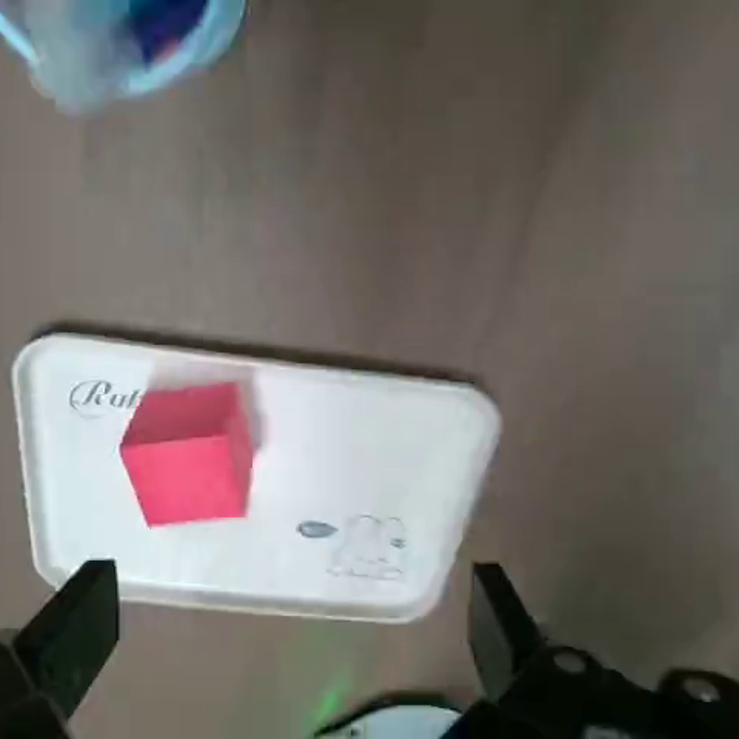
Can I get the width of the tray @ (x=374, y=462)?
Approx. 32.7 centimetres
When you look at this picture and think about how far things are from the camera, which would you say is nearer, the tray @ (x=374, y=462) or the red foam block @ (x=187, y=453)?
The red foam block
